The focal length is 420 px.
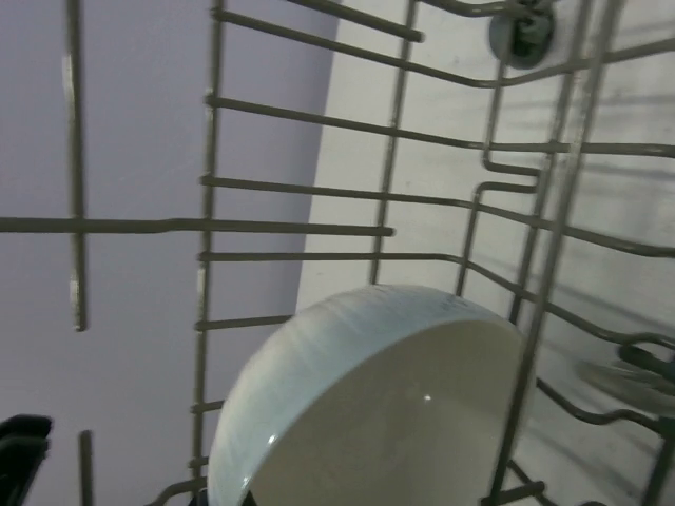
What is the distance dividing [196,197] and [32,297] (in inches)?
9.50

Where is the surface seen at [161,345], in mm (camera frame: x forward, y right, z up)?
(595, -265, -123)

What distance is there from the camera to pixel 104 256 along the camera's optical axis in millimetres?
530

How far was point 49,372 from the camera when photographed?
553 millimetres

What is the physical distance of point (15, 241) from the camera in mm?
493

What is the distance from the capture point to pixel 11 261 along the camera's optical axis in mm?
498

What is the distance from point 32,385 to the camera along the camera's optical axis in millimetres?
549

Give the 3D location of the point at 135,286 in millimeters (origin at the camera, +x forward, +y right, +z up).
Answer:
(556, -284, -36)

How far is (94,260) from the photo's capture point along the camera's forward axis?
526 millimetres

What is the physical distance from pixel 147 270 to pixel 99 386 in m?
0.187

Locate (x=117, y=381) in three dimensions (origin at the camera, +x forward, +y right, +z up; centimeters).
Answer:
(59.0, -32.8, -17.4)

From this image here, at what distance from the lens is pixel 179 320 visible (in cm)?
59.4

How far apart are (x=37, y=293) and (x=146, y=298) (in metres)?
0.126

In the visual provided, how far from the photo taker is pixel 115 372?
1.919ft

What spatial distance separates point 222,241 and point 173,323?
147mm

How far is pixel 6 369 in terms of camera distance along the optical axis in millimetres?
532
